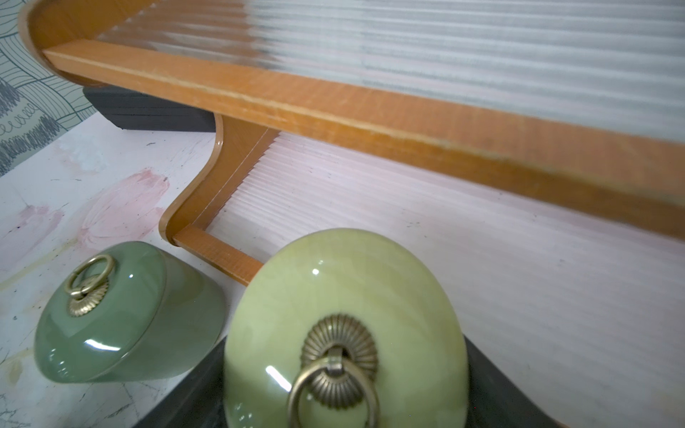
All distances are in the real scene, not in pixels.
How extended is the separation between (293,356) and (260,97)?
0.077 metres

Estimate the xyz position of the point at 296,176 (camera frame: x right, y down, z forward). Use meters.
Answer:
(-0.048, -0.035, 0.269)

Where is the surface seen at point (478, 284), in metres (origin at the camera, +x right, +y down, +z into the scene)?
(0.108, 0.054, 0.185)

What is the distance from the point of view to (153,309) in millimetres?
135

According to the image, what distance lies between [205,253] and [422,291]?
194 mm

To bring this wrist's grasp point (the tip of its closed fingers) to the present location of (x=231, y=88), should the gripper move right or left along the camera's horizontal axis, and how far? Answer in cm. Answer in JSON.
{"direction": "left", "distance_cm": 3.7}

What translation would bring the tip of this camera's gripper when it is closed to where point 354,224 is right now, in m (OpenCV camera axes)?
(0.014, -0.037, 0.132)

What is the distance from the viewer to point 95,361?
12.3 cm

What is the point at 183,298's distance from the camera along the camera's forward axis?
157 mm

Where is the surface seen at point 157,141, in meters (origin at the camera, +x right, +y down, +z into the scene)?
(-0.259, -0.090, 0.340)

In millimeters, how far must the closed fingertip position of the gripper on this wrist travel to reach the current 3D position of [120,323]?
122

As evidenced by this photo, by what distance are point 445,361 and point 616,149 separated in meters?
0.063

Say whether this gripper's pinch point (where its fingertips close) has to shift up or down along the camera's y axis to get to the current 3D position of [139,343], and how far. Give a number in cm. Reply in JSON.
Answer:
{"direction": "down", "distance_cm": 1.8}

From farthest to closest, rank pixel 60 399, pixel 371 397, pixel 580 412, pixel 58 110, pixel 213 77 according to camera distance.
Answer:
pixel 58 110, pixel 60 399, pixel 580 412, pixel 213 77, pixel 371 397

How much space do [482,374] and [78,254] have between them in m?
0.377

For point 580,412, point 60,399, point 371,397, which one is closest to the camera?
point 371,397

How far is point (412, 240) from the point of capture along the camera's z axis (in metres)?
0.211

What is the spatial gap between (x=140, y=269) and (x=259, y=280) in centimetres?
10.3

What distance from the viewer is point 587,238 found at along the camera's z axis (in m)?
0.191

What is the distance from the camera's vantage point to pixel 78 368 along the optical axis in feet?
0.400

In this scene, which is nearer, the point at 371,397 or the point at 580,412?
the point at 371,397

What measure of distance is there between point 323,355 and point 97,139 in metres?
0.487

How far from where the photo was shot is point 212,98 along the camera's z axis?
8.5cm

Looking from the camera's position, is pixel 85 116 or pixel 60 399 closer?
pixel 60 399

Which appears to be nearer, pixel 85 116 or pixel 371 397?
pixel 371 397

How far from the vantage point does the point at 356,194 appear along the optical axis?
244 millimetres

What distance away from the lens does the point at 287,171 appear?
0.275 meters
